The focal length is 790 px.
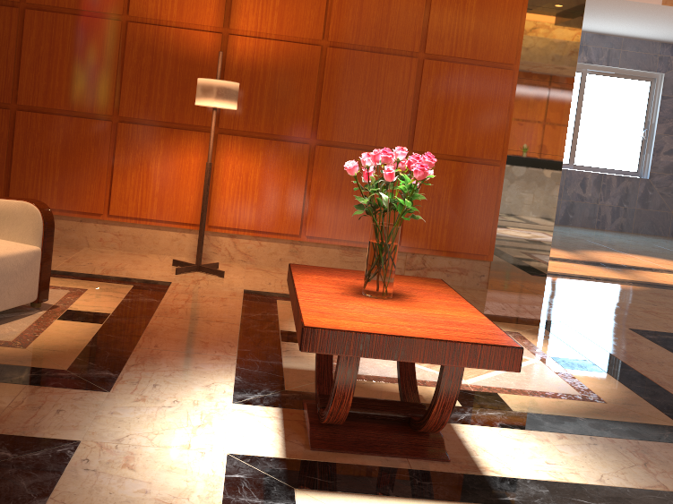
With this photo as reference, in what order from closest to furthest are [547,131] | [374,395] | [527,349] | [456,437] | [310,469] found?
[310,469] → [456,437] → [374,395] → [527,349] → [547,131]

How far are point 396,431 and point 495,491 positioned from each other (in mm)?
461

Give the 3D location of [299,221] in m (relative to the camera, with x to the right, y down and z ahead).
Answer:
(-0.30, -0.25, 6.53)

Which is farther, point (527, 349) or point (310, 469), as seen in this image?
point (527, 349)

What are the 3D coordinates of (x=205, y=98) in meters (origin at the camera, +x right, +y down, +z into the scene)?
(-0.92, -1.08, 5.48)

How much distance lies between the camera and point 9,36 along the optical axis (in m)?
6.08

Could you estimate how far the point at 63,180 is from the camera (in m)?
6.29

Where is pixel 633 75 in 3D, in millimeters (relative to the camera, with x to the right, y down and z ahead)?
(5380, -3204, 14375)

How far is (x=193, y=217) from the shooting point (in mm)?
6440

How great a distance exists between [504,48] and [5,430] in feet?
16.5

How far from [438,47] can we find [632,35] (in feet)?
28.9

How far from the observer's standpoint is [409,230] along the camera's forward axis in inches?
261

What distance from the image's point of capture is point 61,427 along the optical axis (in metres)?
2.85

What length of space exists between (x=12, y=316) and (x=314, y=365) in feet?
5.32

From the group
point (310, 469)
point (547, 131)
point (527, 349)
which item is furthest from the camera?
point (547, 131)

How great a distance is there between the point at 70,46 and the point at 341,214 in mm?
2552

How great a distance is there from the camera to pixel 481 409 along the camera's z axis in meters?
3.65

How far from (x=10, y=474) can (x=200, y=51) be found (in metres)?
4.42

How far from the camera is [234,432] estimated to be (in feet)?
9.87

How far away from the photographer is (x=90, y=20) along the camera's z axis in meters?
6.11

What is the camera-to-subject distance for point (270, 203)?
6.48 m

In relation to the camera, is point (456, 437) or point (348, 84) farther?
point (348, 84)

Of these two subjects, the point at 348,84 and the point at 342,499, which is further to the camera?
the point at 348,84
